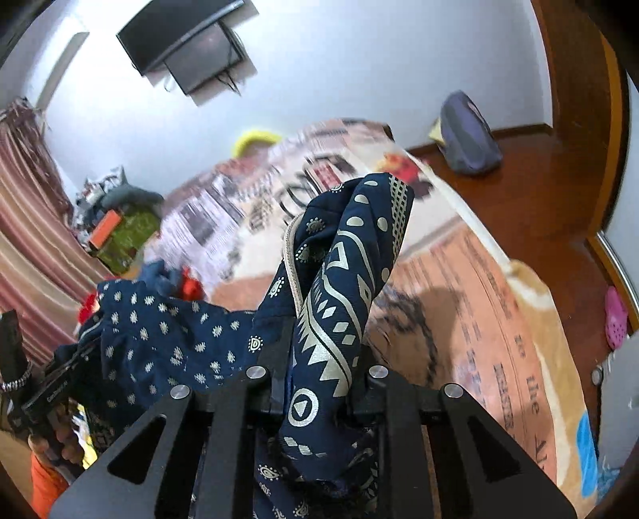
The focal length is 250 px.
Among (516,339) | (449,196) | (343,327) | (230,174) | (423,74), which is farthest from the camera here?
(423,74)

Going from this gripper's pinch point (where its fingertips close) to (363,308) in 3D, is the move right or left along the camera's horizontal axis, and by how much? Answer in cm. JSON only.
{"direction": "right", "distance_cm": 1.9}

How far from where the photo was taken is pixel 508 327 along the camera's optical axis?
178 mm

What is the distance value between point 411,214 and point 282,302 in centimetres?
33.8

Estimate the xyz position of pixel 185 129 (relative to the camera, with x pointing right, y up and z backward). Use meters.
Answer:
(-0.787, 0.838, -1.232)

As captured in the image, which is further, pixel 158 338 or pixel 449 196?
pixel 449 196

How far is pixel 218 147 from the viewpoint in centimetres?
134.3

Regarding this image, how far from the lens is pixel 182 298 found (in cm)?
42.6

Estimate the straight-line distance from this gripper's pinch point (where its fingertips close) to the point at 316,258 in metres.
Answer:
0.039

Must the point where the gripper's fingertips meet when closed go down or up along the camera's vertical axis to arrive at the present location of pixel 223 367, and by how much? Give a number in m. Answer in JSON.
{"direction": "down", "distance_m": 0.055}

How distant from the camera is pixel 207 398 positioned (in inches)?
2.65

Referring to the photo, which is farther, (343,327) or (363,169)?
(363,169)

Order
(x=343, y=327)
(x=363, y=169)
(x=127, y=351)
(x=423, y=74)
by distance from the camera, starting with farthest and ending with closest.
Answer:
(x=423, y=74)
(x=363, y=169)
(x=127, y=351)
(x=343, y=327)

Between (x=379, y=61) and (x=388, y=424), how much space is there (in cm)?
146.1

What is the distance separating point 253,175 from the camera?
0.661 meters

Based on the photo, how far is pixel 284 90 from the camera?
3.593 feet

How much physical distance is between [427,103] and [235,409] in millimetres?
1571

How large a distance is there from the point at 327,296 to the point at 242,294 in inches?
10.93

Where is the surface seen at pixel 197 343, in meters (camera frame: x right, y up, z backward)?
(-0.112, -0.079, -0.216)

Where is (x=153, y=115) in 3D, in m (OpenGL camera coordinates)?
(-1.013, 0.948, -1.120)

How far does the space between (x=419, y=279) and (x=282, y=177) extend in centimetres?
40.3

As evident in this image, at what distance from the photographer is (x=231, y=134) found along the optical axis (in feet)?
4.216

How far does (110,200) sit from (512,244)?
2.279 meters

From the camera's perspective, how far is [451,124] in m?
1.001

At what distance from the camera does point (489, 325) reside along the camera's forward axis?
191 mm

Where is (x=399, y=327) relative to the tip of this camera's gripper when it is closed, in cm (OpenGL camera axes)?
(9.5, -3.3, -12.1)

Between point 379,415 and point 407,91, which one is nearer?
point 379,415
